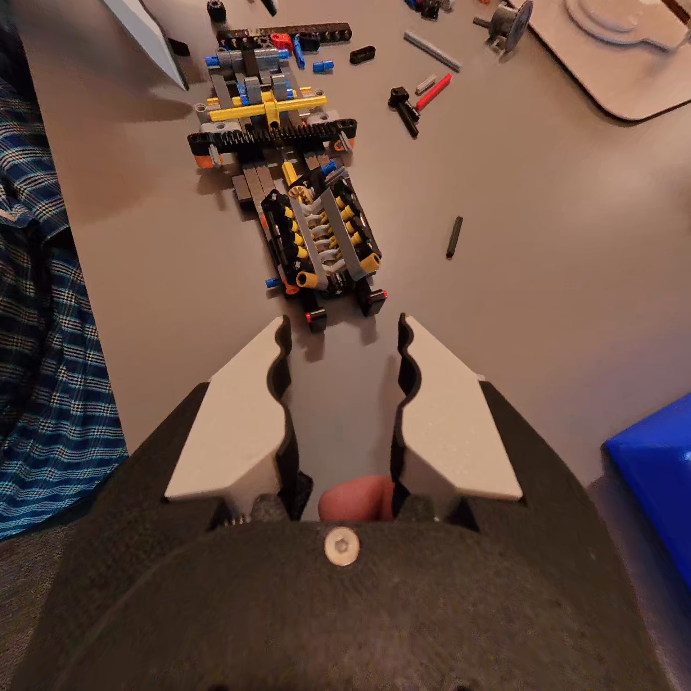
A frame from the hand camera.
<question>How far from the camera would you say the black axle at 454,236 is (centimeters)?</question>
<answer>19.1 centimeters</answer>
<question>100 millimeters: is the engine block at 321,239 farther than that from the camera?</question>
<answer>yep</answer>
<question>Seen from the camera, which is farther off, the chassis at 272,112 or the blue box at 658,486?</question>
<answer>the chassis</answer>
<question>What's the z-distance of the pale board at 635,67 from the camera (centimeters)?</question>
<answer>26.5 centimeters</answer>
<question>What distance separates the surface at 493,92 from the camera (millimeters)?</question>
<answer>239 millimeters</answer>
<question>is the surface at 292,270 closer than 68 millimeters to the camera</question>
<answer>nope</answer>
